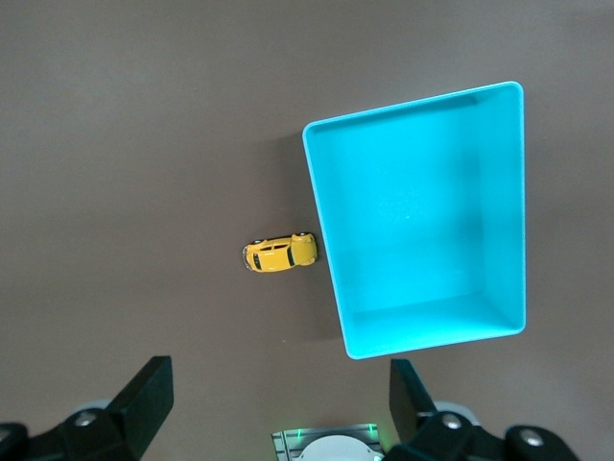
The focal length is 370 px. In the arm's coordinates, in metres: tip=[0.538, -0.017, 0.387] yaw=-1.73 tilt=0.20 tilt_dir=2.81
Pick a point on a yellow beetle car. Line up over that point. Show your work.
Yellow beetle car: pixel (271, 254)
Going straight down, the gripper lands at: (308, 190)
Gap right in the image ≈ -0.050 m
Gap up in the image ≈ -0.085 m
Image right, in the arm's axes = (cos(yaw), sin(yaw)) = (cos(-1.73), sin(-1.73)) = (-0.159, -0.987)
Image up, in the arm's axes = (-sin(yaw), cos(yaw)) = (0.987, -0.159)
Move = gap right * image right + gap up * image up = -0.050 * (-0.159, -0.987) + (-0.085) * (0.987, -0.159) = (-0.076, 0.063) m
New position = tip + move = (0.538, -0.017) + (-0.076, 0.063) = (0.462, 0.046) m
Length of the move = sqrt((-0.076)^2 + 0.063^2) = 0.099 m
Lined up to begin with (within 0.02 m)? 0.099 >= 0.02, so no
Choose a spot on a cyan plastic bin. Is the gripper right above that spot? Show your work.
Cyan plastic bin: pixel (418, 180)
Going straight down, the gripper lands at: (308, 190)
Gap right in the image ≈ 0.158 m
Gap up in the image ≈ 0.015 m
Image right, in the arm's axes = (cos(yaw), sin(yaw)) = (cos(-1.73), sin(-1.73)) = (-0.159, -0.987)
Image up, in the arm's axes = (-sin(yaw), cos(yaw)) = (0.987, -0.159)
Move = gap right * image right + gap up * image up = 0.158 * (-0.159, -0.987) + 0.015 * (0.987, -0.159) = (-0.010, -0.158) m
New position = tip + move = (0.538, -0.017) + (-0.010, -0.158) = (0.528, -0.175) m
Length of the move = sqrt((-0.010)^2 + (-0.158)^2) = 0.158 m
Lined up (within 0.02 m)? 0.158 >= 0.02, so no
